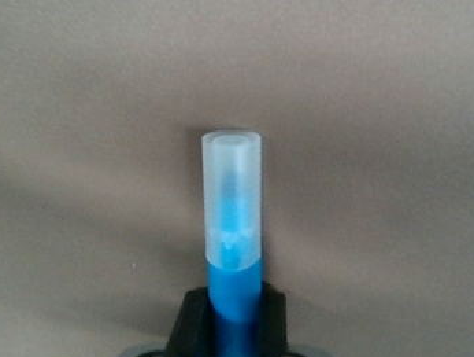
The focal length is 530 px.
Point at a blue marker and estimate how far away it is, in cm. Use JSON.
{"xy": [232, 153], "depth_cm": 13.4}
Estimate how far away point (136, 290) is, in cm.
15.9
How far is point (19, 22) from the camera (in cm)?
13.9
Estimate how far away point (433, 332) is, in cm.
16.1
